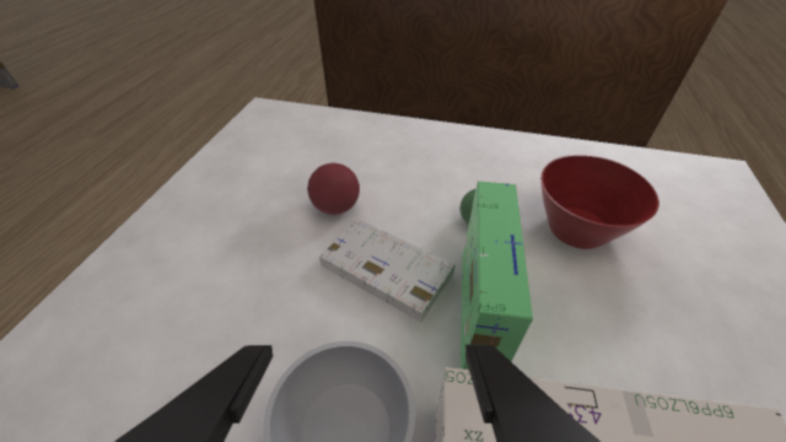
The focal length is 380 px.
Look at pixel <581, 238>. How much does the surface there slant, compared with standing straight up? 24 degrees.
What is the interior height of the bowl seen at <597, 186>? 6 cm.
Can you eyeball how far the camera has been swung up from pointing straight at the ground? 44 degrees.
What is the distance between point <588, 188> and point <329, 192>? 28 cm.
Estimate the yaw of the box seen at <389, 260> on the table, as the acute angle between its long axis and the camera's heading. 57 degrees.
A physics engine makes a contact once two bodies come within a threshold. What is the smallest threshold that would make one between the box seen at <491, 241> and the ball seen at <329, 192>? 12 cm.
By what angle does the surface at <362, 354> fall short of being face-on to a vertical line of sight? 83 degrees.
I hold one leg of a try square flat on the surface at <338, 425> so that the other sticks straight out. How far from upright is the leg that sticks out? 0 degrees.
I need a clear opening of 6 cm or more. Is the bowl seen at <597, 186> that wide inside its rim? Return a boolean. True
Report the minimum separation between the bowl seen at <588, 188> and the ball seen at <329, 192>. 19 cm.
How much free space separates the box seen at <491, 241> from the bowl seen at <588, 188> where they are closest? 5 cm.
